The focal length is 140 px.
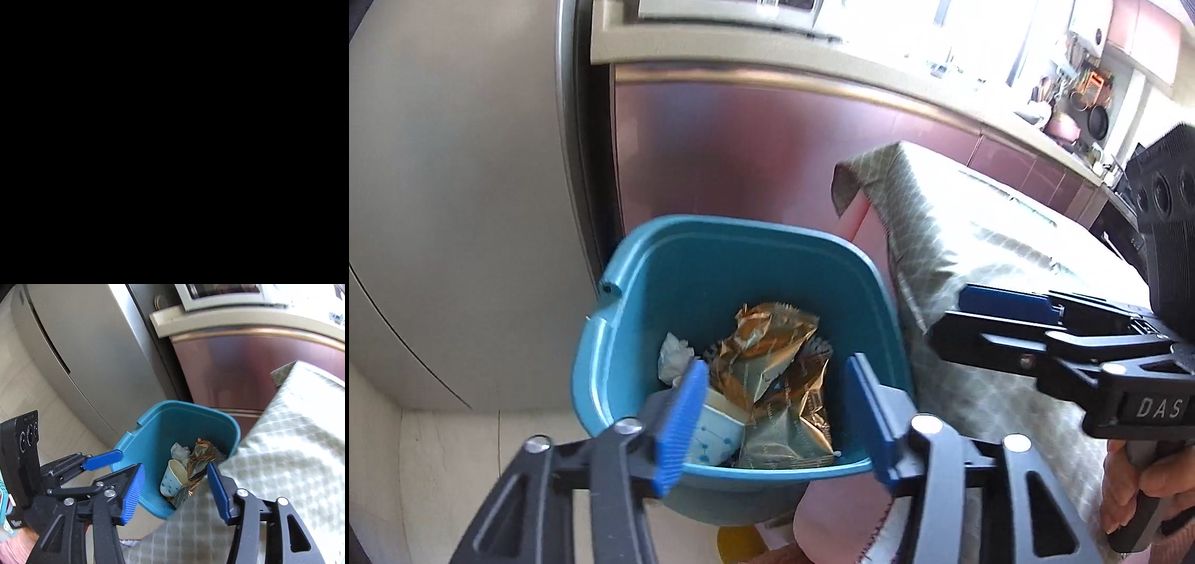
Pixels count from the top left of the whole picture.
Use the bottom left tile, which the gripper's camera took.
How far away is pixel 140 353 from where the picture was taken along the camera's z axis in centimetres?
38.2

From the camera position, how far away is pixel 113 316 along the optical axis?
0.296 meters

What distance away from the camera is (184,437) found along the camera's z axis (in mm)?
330

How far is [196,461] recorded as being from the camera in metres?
0.285

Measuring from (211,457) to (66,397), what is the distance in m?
1.049

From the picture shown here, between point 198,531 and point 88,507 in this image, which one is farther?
point 198,531

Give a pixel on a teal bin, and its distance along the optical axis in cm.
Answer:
[150,437], 31.1 cm

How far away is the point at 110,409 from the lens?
697mm

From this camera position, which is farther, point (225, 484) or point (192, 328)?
point (192, 328)

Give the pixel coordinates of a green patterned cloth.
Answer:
[291, 455]

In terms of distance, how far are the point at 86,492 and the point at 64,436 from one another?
1232 mm

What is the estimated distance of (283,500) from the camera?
0.057 m

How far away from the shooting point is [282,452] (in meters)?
0.099

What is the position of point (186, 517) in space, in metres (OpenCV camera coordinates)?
(0.011, 0.075, 0.098)

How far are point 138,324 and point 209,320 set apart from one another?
20.4 cm

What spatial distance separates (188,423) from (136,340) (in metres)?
0.279

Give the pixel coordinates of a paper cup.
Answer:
(174, 476)

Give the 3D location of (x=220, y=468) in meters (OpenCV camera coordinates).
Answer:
(0.043, 0.039, 0.119)

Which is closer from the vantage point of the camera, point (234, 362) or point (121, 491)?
point (121, 491)

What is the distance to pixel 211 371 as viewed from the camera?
0.440m
